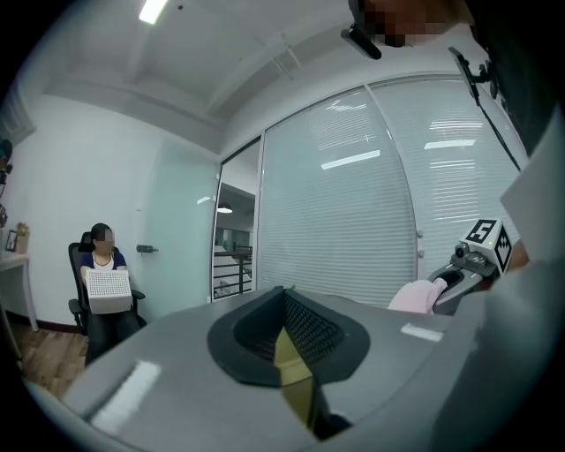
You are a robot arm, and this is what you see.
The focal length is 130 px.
Who is nearer to the camera, point x=192, y=168 or point x=259, y=253? Tell me briefly.
Answer: Point x=259, y=253 is closer to the camera.
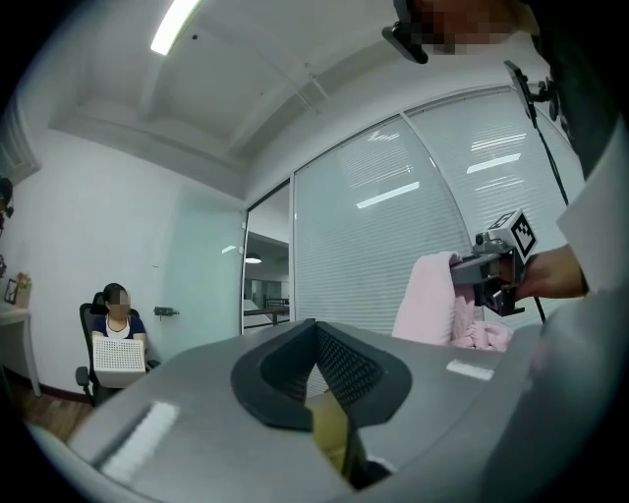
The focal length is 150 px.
Who is nearer to the camera, point x=242, y=265 or point x=244, y=173? Tell me briefly.
Answer: Point x=242, y=265 is closer to the camera.
